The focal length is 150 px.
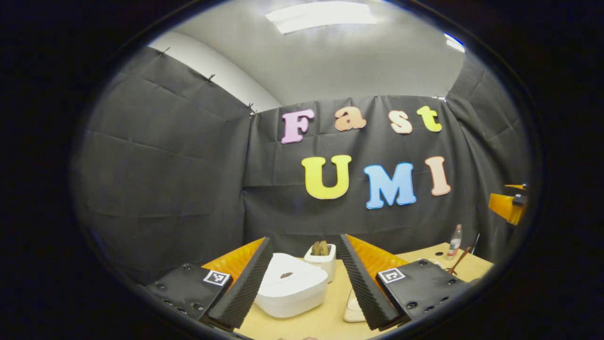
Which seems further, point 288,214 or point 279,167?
point 279,167

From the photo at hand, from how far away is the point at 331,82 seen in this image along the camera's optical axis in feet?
7.592

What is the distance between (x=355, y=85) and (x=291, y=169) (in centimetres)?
240.0

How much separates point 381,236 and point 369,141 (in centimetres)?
73.8

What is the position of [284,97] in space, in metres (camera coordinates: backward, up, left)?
(-2.939, 1.902, 0.427)

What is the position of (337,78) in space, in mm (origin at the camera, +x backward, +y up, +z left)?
(-2169, 1932, -613)

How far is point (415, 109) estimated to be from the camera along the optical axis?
0.884m

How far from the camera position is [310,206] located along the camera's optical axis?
99.1 centimetres

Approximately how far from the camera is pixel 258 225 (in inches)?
41.81

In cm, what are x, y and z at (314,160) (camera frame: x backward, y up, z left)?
(-106.3, 9.6, -7.7)

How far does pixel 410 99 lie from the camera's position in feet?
3.029

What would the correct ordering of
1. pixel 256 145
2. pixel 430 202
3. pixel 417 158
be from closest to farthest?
pixel 430 202 < pixel 417 158 < pixel 256 145

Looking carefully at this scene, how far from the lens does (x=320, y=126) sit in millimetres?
1141

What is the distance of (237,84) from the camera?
6.456 feet

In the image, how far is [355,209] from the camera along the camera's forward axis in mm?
898

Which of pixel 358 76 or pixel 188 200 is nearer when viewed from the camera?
pixel 188 200

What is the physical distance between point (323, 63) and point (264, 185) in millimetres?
2381

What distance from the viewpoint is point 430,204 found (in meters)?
0.691

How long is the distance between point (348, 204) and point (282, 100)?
310.8cm

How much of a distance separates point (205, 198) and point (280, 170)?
0.601 meters

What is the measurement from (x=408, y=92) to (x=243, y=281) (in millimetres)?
3297

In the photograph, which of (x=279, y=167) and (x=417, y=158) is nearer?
(x=417, y=158)

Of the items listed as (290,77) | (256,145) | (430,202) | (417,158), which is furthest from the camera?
(290,77)
